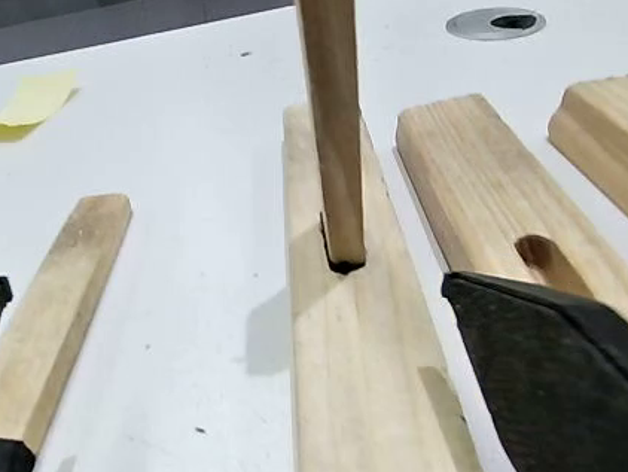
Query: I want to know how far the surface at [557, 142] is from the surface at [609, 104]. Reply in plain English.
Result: Estimated: 2.5 centimeters.
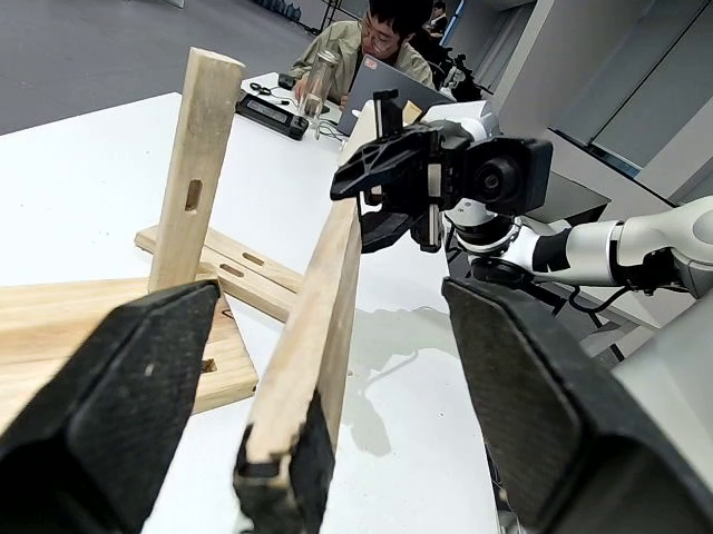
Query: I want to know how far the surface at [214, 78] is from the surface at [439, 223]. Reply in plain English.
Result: Estimated: 16.9 centimeters.
